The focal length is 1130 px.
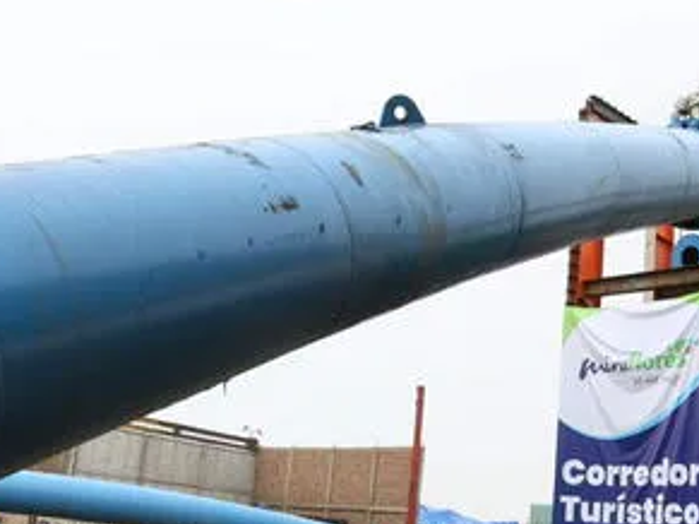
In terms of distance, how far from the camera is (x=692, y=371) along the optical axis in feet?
62.4

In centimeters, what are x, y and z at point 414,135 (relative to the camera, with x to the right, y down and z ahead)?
(28, -53, 482)

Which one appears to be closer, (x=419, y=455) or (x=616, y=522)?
(x=616, y=522)

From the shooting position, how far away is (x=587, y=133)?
6.11 metres

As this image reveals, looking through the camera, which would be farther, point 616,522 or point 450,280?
point 616,522

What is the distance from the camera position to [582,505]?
20074 millimetres

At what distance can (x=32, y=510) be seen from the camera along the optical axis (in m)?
25.4

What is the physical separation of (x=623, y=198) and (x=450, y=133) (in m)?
1.63

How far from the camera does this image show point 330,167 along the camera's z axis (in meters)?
4.16

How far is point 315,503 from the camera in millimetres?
48643

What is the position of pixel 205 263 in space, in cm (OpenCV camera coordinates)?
(-43, 1, 352)

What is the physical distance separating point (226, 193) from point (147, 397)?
2.28 feet

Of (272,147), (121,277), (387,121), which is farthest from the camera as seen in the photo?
(387,121)

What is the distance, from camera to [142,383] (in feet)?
11.7

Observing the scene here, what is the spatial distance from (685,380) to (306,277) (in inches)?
648

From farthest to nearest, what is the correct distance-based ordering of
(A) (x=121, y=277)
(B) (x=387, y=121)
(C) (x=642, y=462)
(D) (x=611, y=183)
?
(C) (x=642, y=462) → (D) (x=611, y=183) → (B) (x=387, y=121) → (A) (x=121, y=277)

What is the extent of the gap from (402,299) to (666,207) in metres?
3.21

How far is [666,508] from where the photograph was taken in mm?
18780

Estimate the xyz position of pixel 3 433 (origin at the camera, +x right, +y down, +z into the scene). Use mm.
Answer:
(-918, 463, 3160)

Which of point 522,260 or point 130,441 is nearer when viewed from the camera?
point 522,260

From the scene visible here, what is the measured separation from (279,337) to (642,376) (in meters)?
16.8

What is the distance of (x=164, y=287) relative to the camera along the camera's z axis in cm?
341

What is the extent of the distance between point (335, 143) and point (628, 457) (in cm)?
1650
